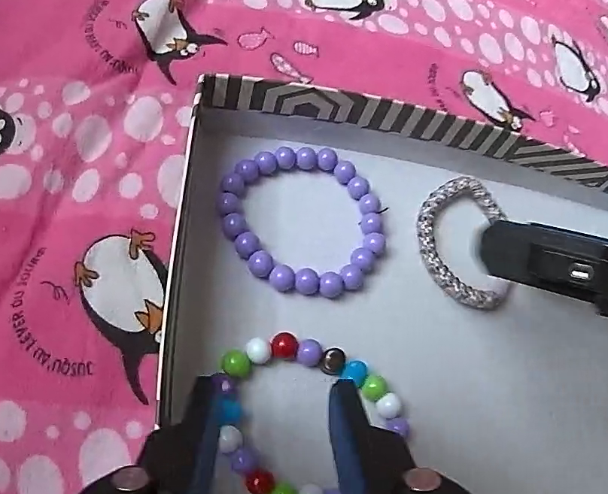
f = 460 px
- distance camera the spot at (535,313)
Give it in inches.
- I'd say 7.9 inches.
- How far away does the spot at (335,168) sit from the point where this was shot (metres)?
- 0.196 metres, roughly.
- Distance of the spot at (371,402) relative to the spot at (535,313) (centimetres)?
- 9.7 centimetres or so.
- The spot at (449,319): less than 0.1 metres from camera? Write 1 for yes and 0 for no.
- 0
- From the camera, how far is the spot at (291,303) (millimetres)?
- That's 171 millimetres.
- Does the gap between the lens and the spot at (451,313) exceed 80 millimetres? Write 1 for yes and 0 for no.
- 1
